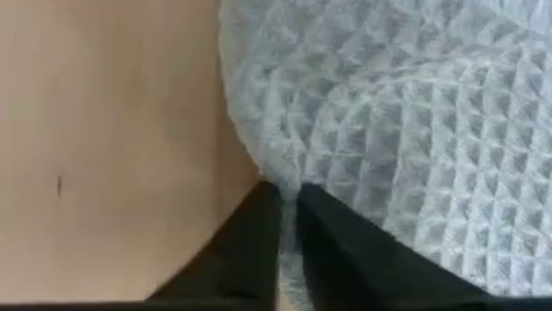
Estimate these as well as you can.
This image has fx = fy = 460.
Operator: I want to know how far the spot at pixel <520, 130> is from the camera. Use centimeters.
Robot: 11.4 cm
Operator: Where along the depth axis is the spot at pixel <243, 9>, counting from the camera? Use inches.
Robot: 4.0 in
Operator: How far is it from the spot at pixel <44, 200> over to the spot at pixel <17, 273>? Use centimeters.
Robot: 1.8 cm
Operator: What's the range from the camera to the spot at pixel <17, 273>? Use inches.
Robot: 4.1 in
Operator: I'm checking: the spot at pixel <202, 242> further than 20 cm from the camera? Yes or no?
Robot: No
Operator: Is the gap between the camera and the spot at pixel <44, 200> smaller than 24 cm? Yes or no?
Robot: Yes
